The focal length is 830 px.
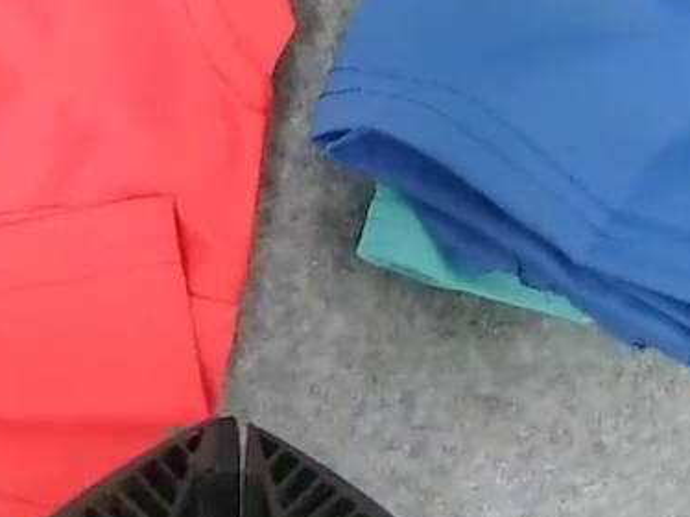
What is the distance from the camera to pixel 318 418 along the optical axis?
0.803ft

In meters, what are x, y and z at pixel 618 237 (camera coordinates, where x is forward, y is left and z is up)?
(0.217, -0.069, 0.005)

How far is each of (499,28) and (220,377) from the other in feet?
0.388

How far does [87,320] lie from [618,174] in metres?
0.145

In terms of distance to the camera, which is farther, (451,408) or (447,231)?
(451,408)

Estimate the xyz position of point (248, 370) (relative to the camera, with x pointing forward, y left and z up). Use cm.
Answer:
(23.9, 2.8, -3.2)

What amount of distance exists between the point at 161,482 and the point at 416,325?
0.481 ft

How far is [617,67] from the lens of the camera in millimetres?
221

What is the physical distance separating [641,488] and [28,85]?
0.752ft

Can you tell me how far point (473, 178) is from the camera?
20.4cm

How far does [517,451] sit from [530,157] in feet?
0.341

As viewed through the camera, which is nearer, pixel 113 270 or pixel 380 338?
pixel 113 270

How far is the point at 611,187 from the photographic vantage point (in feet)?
0.719

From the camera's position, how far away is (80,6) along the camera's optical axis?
0.227m

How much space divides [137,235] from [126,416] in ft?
0.163

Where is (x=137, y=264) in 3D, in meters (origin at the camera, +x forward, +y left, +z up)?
(0.227, 0.057, -0.002)

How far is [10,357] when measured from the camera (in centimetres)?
21.4

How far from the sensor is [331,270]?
0.813ft

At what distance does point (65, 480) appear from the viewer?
0.215 m

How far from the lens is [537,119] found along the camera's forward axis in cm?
21.2

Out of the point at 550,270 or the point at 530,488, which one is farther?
the point at 530,488
